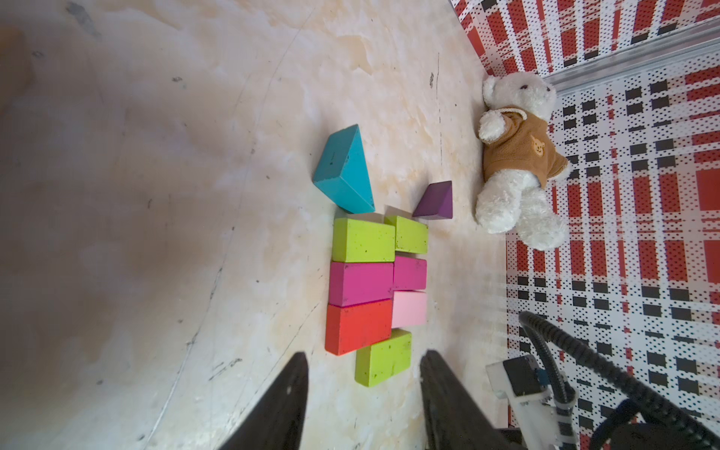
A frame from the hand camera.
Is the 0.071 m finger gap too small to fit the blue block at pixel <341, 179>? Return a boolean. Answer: False
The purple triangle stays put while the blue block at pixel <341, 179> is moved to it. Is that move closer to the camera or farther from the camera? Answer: Farther.
